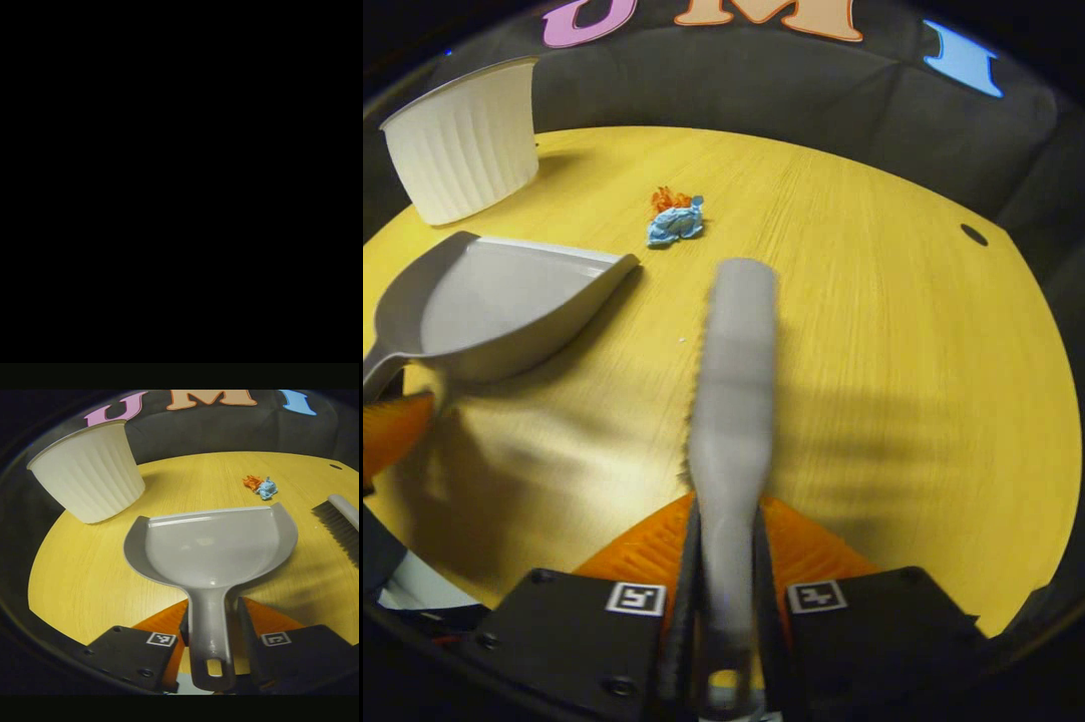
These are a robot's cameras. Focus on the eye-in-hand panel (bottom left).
(1) I need the depth offset of the wooden desktop @ (99, 572) relative to the grey dustpan @ (213, 545), please. Measure in centimetres. Number only.
Solution: 3.2
(2) I need the depth offset of point (183, 525) relative to point (185, 574), please. Measure in centimetres. Number only.
Solution: 4.4
(3) Can you tell if point (238, 544) is more than 9 cm away from the camera?
Solution: Yes
(4) Length of the straight line joining point (237, 539) and the grey dustpan @ (213, 545) in centimetres? Number only.
Solution: 3.0
(5) What's the z-distance of point (237, 539) from the camera in centimetres? Number only.
Solution: 18.3
